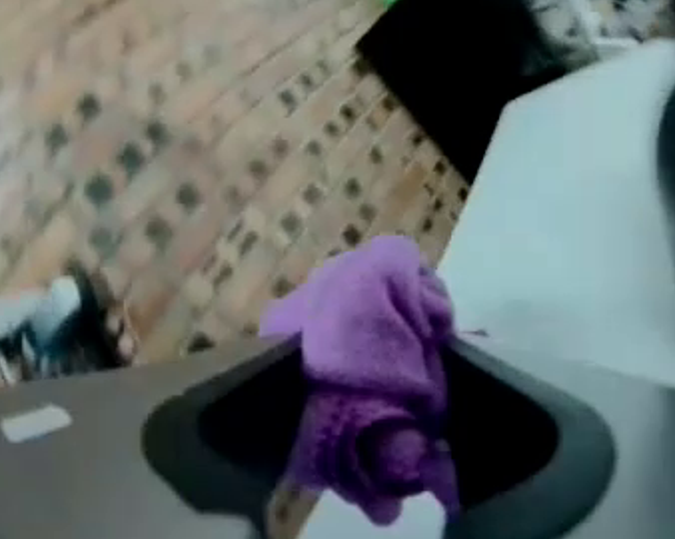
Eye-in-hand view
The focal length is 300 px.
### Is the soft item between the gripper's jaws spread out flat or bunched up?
The soft item is bunched up.

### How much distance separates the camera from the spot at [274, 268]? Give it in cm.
The estimated depth of the spot at [274, 268] from the camera is 58.3 cm.

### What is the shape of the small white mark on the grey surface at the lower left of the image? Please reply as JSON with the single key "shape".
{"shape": "roughly rectangular"}

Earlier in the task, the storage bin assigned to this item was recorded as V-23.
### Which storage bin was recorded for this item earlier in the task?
Bin V-23

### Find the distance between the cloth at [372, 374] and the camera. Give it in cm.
Along the camera's viewing axis, the cloth at [372, 374] is 9.9 cm out.

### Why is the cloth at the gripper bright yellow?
The cloth at the gripper is not yellow; it is purple.

